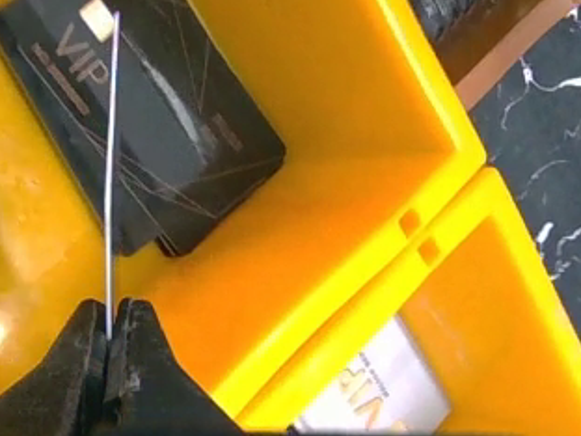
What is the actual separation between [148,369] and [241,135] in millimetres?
174

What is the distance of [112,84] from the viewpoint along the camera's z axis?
0.787ft

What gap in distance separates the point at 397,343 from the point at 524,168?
0.356ft

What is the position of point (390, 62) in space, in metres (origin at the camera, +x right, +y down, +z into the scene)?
(0.025, -0.041, 0.218)

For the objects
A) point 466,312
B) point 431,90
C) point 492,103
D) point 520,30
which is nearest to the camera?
point 431,90

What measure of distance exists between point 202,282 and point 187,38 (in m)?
0.079

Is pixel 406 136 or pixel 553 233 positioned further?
pixel 553 233

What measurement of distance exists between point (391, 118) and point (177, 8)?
0.250 feet

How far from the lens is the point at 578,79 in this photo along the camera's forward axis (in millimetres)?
385

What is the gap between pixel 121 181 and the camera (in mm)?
244

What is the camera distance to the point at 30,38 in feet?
0.736

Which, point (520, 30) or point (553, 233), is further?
point (553, 233)

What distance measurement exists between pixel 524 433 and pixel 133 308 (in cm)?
20.4

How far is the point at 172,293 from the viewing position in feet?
0.784

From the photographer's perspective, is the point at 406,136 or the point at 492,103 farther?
the point at 492,103

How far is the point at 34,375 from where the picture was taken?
98 mm

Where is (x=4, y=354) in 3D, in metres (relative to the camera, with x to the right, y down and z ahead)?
(-0.085, 0.041, 0.229)

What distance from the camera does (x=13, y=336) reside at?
230mm

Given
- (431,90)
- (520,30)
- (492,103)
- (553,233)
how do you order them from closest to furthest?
(431,90) → (520,30) → (492,103) → (553,233)

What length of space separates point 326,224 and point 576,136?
0.198 m

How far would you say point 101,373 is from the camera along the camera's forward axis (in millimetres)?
102

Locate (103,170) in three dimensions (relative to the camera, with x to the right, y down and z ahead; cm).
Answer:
(-5.7, -1.4, 23.9)

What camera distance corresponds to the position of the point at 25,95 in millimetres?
229
